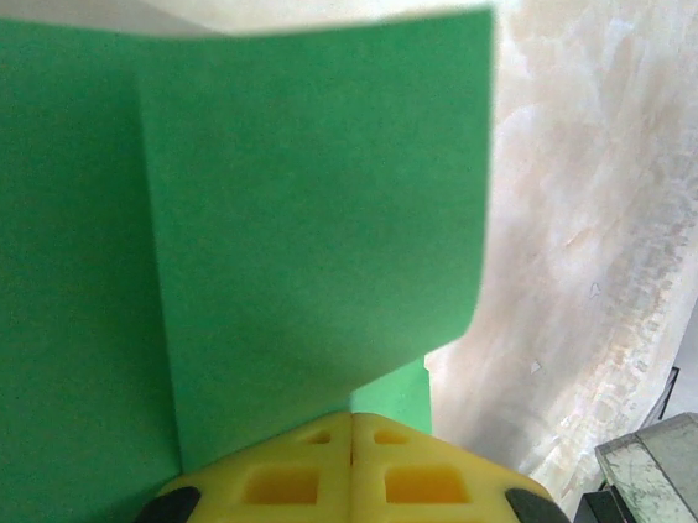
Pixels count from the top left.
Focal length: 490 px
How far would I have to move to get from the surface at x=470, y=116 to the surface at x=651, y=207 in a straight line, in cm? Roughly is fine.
About 19 centimetres.
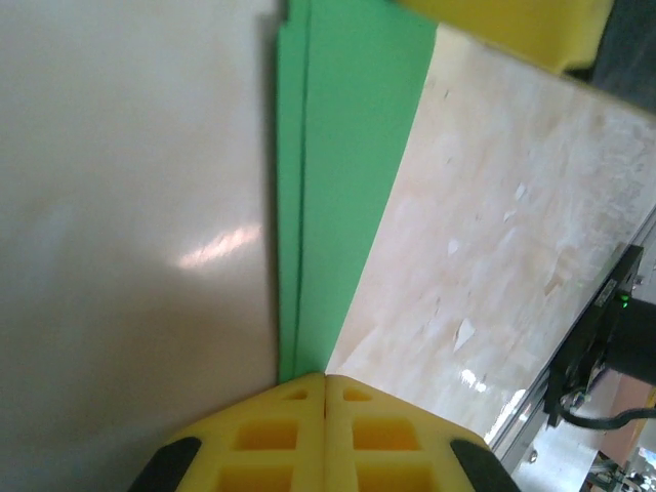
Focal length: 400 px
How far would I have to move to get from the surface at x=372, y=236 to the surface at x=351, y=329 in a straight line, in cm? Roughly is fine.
About 2 centimetres.
